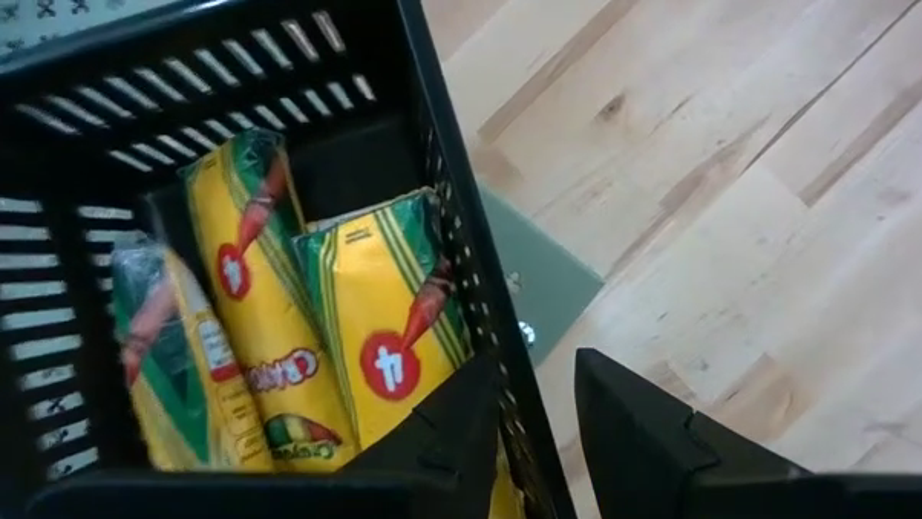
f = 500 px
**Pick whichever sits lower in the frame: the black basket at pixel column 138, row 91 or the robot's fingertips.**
the robot's fingertips

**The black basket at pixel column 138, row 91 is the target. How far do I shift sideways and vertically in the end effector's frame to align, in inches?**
5.4 inches left and 2.3 inches up

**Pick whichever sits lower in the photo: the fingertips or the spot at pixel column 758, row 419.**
the spot at pixel column 758, row 419

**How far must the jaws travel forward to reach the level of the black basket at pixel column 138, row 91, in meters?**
roughly 0.089 meters

